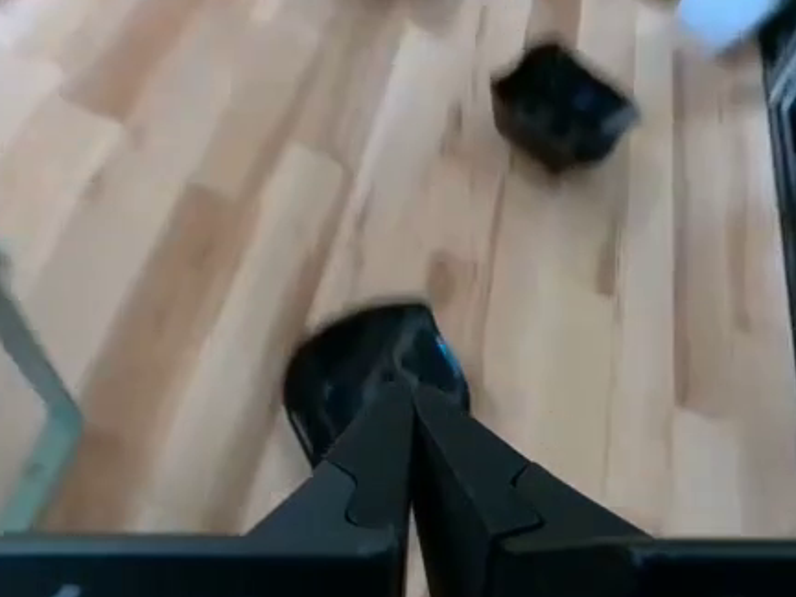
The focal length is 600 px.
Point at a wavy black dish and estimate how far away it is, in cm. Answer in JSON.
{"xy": [564, 115], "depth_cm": 39.2}
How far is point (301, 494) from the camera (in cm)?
6.5
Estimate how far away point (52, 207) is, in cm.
29.8
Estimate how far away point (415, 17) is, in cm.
43.5
